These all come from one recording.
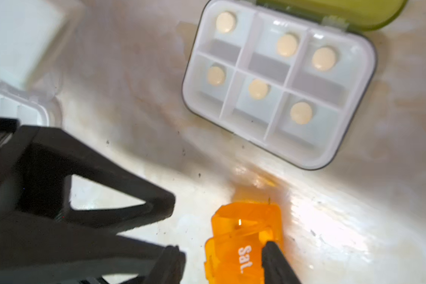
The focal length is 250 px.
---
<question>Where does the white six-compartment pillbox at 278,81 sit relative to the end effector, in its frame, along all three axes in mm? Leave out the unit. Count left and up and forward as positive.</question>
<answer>[-31, 41, 77]</answer>
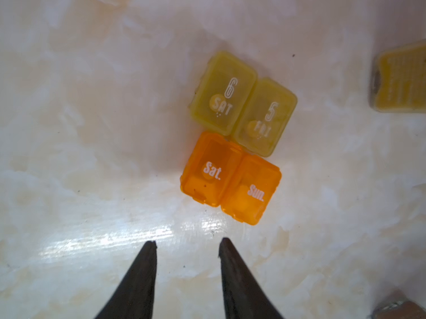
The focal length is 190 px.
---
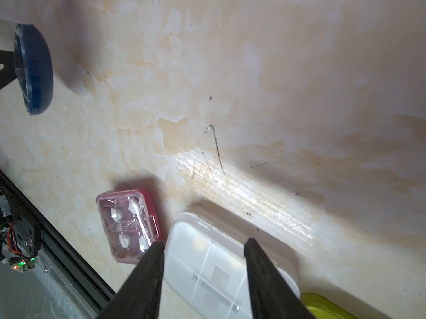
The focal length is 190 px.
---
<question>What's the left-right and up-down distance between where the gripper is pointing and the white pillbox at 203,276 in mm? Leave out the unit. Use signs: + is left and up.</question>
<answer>[2, -58]</answer>
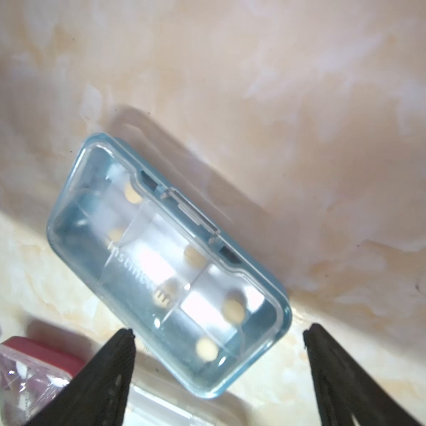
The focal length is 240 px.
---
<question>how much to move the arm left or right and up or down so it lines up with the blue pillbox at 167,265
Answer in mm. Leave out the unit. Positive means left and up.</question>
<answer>[30, 3]</answer>
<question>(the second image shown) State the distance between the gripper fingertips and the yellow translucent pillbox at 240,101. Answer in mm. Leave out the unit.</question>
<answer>86</answer>
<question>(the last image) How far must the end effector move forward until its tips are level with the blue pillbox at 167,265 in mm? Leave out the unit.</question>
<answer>41</answer>
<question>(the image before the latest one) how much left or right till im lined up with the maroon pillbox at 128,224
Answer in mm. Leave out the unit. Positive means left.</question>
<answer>73</answer>
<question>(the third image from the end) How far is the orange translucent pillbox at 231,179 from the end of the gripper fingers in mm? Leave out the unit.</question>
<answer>49</answer>
